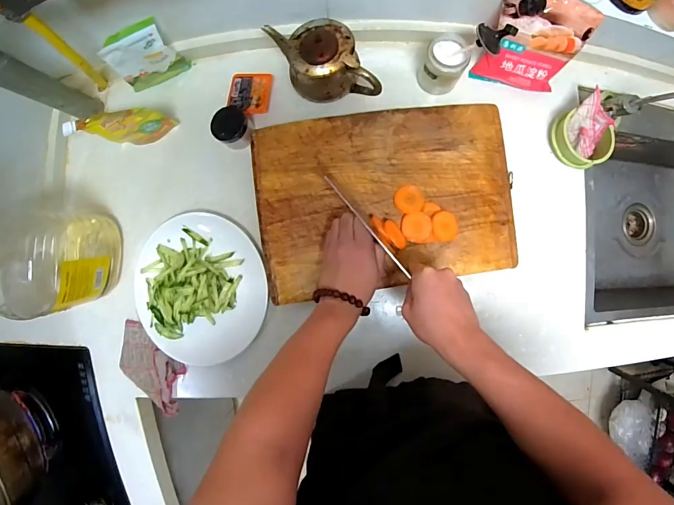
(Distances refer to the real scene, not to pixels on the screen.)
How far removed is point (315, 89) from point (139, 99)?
33.6 cm

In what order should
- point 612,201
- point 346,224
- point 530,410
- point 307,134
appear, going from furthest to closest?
1. point 612,201
2. point 307,134
3. point 346,224
4. point 530,410

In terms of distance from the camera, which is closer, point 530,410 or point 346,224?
point 530,410

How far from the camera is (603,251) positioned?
0.830 metres

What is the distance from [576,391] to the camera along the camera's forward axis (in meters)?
1.388

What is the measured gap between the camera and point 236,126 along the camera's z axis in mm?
582

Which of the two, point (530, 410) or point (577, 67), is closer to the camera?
point (530, 410)

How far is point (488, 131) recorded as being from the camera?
1.988 ft

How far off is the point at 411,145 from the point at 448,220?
0.131 metres

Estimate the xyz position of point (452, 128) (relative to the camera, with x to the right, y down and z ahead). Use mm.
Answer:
(173, -198, 615)

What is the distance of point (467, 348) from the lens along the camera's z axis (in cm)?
42.1

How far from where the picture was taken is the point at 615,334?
0.627 meters

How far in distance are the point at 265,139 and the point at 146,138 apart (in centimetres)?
21.3

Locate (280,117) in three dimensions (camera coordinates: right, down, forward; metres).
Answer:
(-0.099, -0.218, 0.648)

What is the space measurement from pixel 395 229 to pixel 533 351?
325 millimetres

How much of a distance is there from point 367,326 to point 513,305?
247mm

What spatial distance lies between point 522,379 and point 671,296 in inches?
30.78

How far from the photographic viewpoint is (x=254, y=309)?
0.642 m

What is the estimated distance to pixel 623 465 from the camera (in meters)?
0.259

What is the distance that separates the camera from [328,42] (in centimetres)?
50.2

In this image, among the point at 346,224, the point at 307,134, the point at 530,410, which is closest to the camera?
the point at 530,410

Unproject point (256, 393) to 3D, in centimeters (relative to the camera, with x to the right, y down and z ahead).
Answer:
(-8.2, 13.2, 38.1)

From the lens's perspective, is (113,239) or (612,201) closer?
(113,239)
